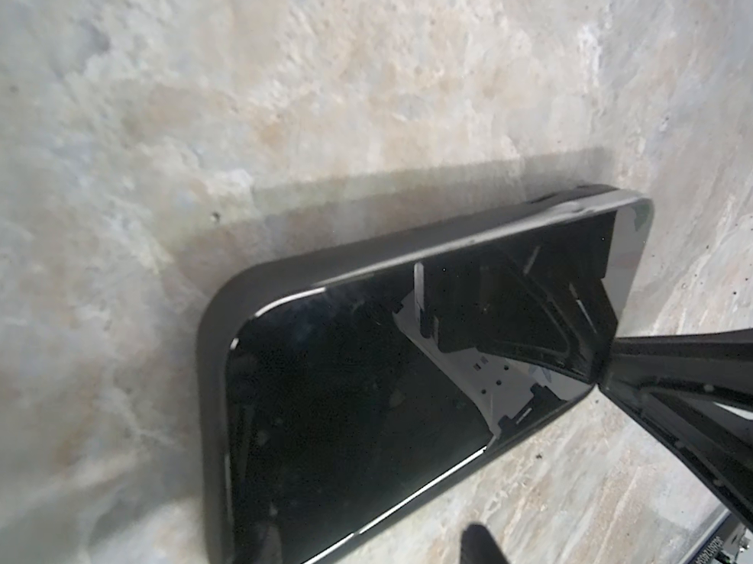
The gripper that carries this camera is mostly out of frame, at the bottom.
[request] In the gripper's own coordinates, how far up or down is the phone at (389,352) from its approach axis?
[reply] 2.2 centimetres up
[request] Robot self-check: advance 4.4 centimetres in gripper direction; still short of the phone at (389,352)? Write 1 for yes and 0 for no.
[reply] 0
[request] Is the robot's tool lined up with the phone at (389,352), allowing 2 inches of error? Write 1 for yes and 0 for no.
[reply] 1
